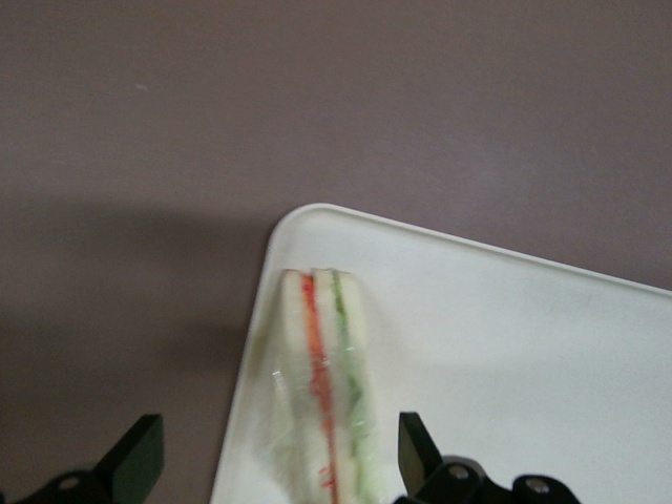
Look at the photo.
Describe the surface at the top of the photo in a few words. A plain, smooth brownish-grey surface
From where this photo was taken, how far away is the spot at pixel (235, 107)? about 26.7cm
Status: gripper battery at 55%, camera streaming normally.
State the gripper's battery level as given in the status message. The gripper battery is at 55%.
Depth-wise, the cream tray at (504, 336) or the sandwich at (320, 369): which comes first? the sandwich
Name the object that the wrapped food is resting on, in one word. Tray
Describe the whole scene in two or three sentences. A pale, cream-coloured tray with a rounded corner sits on a plain brownish-grey surface. Near its left edge is a sandwich in clear wrapping, with white bread and red and green layers of filling. Two black gripper fingers reach in from the bottom of the view.
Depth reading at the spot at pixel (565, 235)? about 29.2cm
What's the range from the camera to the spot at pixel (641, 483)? about 32.1cm
